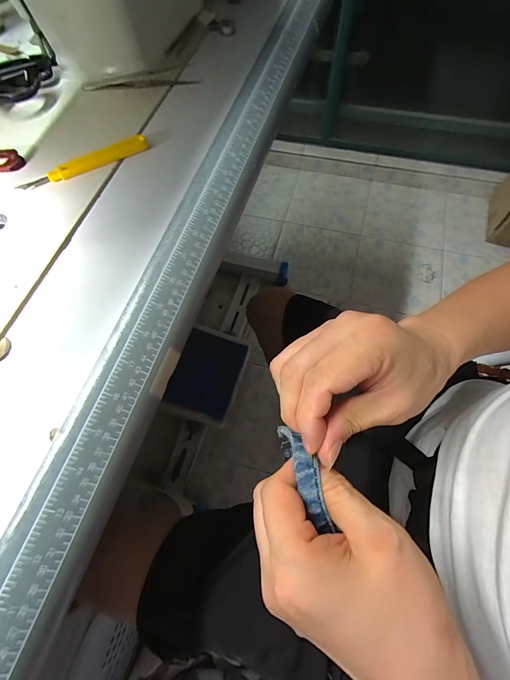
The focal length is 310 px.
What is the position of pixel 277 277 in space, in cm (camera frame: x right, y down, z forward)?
(7.8, -21.8, 108.1)

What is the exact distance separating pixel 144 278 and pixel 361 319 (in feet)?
0.557

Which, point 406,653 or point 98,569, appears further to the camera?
point 98,569

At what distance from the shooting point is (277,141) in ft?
4.472

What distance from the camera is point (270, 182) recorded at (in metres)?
1.381

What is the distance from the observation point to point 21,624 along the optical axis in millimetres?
176

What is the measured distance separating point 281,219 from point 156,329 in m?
1.136

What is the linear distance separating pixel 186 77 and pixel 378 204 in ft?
3.812

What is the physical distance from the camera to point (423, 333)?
0.751 ft

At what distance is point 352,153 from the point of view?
51.09 inches

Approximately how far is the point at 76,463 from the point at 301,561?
0.151m

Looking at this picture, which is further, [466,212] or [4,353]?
[466,212]

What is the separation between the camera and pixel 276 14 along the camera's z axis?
40.1 centimetres

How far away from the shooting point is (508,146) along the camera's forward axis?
1147mm

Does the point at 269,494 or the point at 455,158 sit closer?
the point at 269,494

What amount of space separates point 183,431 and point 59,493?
2.353 feet

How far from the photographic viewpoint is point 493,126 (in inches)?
44.42

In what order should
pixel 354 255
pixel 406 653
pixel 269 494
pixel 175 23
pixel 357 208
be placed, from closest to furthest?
1. pixel 406 653
2. pixel 269 494
3. pixel 175 23
4. pixel 354 255
5. pixel 357 208

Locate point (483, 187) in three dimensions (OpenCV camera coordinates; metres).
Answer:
(0.905, -0.603, 1.231)

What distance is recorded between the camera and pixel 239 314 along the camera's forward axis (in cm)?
106.6

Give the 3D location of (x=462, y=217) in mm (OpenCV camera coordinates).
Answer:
(838, -494, 1253)

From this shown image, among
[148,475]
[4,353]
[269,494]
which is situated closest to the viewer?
[269,494]

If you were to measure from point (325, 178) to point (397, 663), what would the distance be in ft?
4.829
